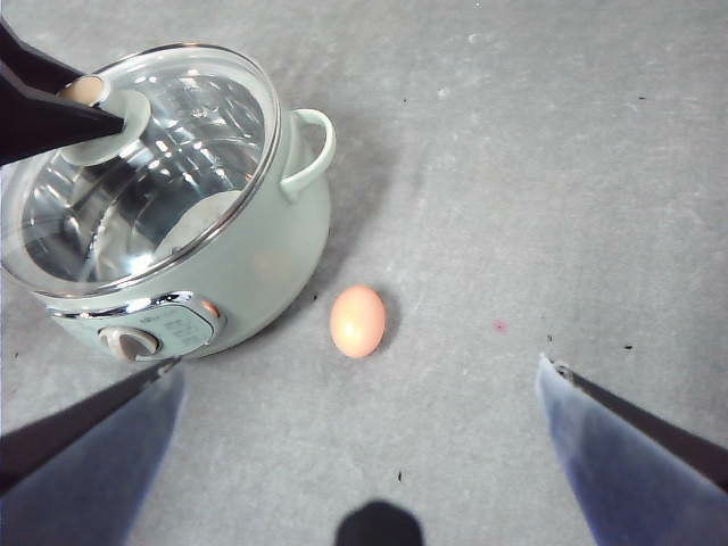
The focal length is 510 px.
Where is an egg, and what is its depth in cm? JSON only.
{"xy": [357, 321], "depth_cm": 38.4}
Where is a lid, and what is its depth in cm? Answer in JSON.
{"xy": [105, 211], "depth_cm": 45.1}
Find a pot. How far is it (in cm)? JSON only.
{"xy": [165, 236], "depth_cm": 49.1}
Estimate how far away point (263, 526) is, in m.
0.364
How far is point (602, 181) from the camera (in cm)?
43.4
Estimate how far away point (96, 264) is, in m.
0.439
